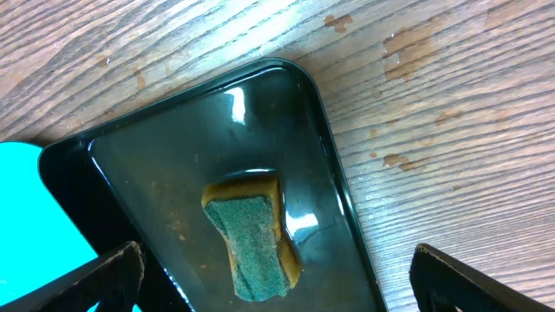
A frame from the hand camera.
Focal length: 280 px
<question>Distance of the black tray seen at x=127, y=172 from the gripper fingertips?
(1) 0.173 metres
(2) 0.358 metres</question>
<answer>1</answer>
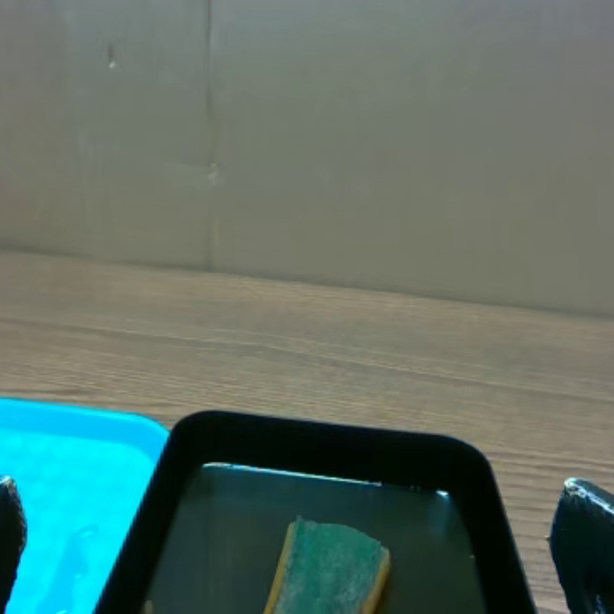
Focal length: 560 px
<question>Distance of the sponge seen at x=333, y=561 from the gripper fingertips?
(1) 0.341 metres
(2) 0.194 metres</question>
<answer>2</answer>
